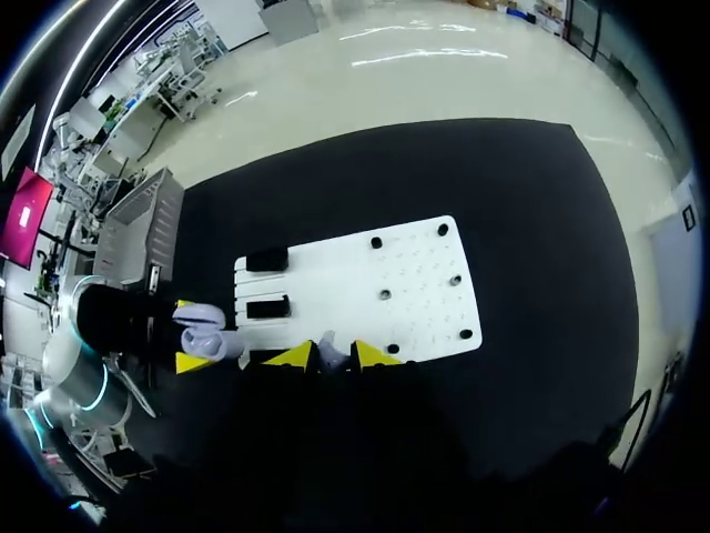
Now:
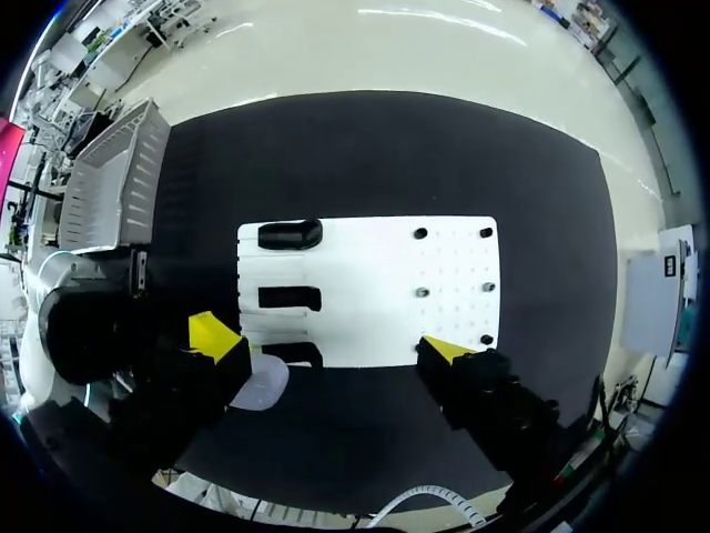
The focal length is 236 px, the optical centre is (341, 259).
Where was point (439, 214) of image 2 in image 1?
[398, 223]
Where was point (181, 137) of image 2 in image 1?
[194, 196]
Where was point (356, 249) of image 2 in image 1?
[323, 264]
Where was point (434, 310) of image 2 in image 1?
[401, 309]
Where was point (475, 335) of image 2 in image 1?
[452, 331]
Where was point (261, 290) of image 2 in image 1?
[248, 304]
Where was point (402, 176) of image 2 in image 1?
[359, 199]
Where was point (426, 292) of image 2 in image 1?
[390, 294]
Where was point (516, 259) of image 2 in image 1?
[486, 249]
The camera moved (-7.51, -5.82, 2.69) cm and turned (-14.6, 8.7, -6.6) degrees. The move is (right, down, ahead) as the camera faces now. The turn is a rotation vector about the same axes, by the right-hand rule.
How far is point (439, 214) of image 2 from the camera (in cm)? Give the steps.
In image 1: (398, 223)
Lens distortion: too large to triangulate
Estimated depth ≈ 23.9 cm
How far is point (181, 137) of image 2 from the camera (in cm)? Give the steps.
In image 1: (194, 196)
Lens distortion: too large to triangulate
Estimated depth ≈ 27.4 cm
